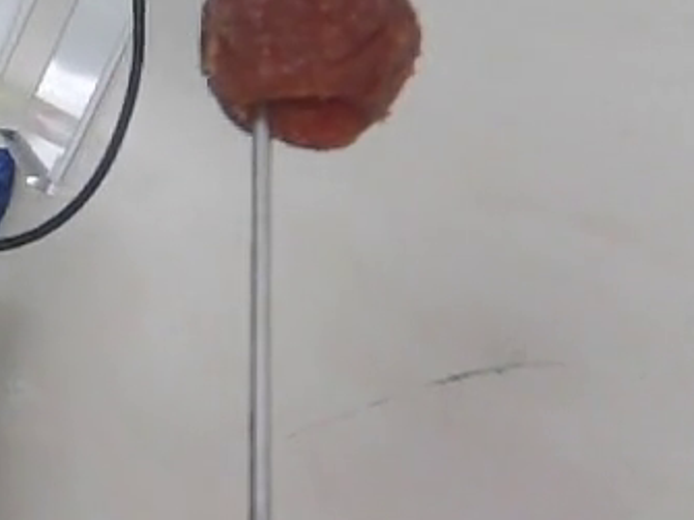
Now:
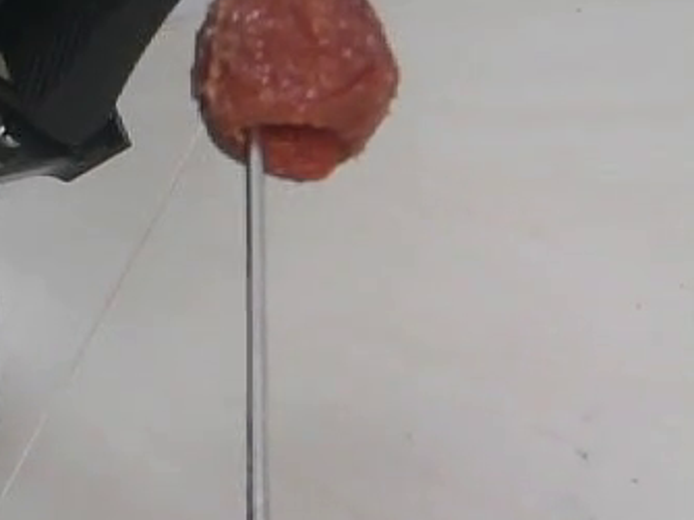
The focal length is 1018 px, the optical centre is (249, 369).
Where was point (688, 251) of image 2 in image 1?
out of view
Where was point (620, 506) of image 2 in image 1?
out of view
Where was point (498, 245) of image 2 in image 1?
out of view
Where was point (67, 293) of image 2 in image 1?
hidden
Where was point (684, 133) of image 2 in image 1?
out of view
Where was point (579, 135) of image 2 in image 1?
out of view
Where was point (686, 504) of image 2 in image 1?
out of view
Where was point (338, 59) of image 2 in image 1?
moved
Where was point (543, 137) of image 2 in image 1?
out of view
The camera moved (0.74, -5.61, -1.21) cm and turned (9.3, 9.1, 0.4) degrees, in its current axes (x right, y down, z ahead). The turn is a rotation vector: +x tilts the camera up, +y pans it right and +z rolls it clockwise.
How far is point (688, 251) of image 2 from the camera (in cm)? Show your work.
Match in image 1: out of view, so can't triangulate
Depth by eye ~ 34.4 cm
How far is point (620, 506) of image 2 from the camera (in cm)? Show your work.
Match in image 1: out of view, so can't triangulate
Depth by eye ~ 31.9 cm
